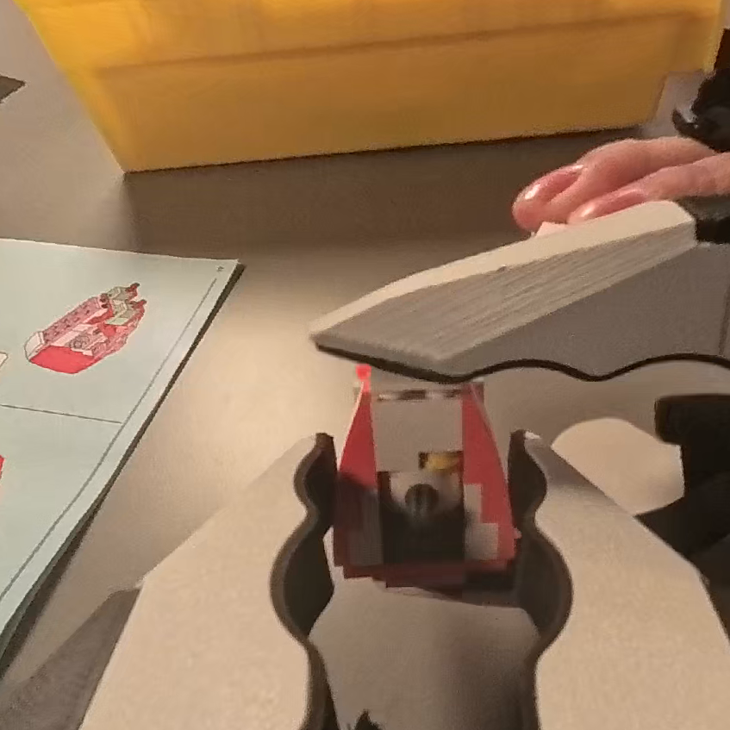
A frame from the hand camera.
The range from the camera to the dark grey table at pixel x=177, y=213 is 0.36 meters.
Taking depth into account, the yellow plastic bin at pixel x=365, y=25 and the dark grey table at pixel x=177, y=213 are 0.12 meters apart.
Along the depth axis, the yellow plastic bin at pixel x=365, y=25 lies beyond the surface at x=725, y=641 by 0.26 meters.
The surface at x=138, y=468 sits 0.25 meters from the camera.
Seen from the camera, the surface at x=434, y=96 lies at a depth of 0.35 meters.
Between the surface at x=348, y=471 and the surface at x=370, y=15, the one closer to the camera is the surface at x=348, y=471.
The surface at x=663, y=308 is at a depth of 0.11 meters.
